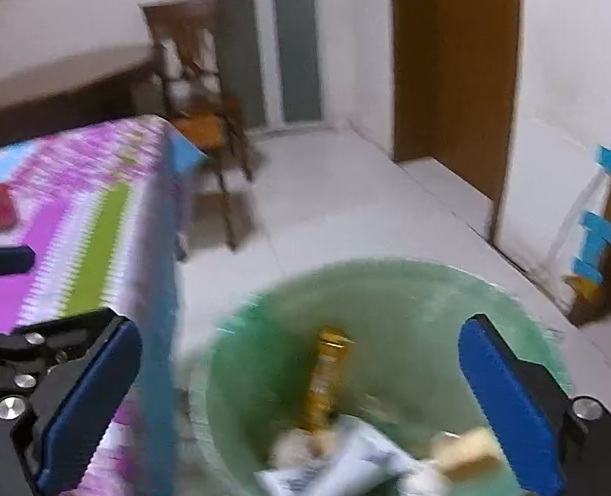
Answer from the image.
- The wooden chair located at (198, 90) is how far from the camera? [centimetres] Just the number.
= 223.9
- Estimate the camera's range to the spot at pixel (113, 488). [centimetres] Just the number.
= 18.1
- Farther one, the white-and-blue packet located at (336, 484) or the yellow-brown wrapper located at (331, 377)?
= yellow-brown wrapper
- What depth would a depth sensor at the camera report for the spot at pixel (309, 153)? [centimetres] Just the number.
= 241.4
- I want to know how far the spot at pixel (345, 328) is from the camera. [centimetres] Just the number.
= 36.1
